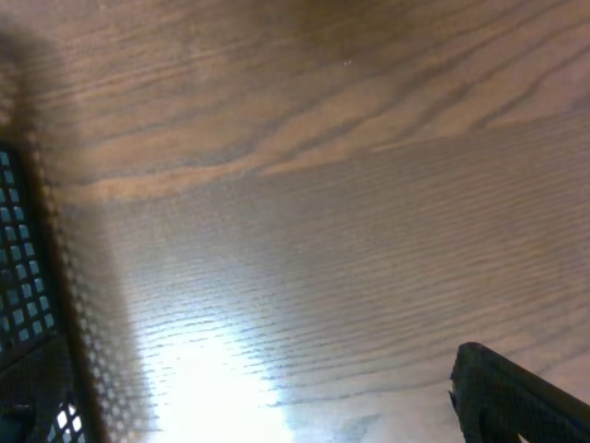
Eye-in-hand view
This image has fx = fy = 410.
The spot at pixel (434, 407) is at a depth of 0.29 m.
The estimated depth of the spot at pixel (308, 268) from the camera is 0.28 m.
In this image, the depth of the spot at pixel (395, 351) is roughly 0.29 m.
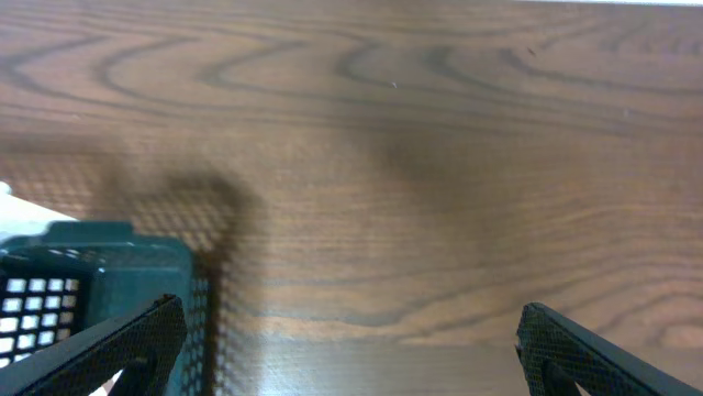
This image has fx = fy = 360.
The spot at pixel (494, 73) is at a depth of 0.36 m.
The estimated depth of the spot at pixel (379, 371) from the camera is 0.29 m.
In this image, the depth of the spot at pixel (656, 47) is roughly 0.37 m.
